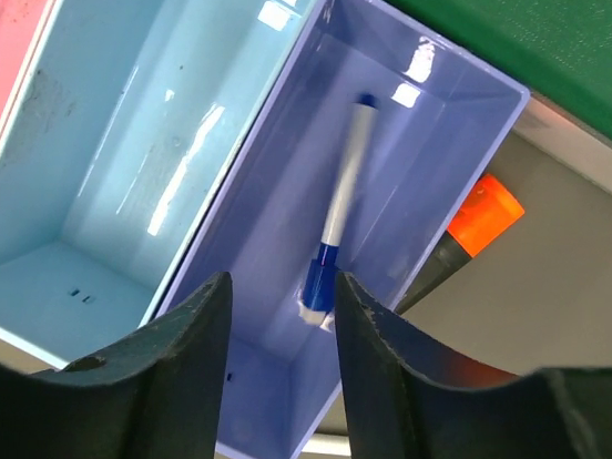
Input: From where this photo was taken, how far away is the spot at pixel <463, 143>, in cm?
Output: 16.6 centimeters
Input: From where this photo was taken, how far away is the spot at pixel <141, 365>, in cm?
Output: 7.2 centimeters
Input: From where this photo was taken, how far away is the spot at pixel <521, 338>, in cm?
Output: 23.2 centimeters
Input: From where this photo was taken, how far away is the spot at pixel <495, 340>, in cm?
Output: 23.2 centimeters
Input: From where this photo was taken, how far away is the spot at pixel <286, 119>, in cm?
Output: 20.8 centimeters
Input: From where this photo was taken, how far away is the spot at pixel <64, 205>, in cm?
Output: 21.1 centimeters
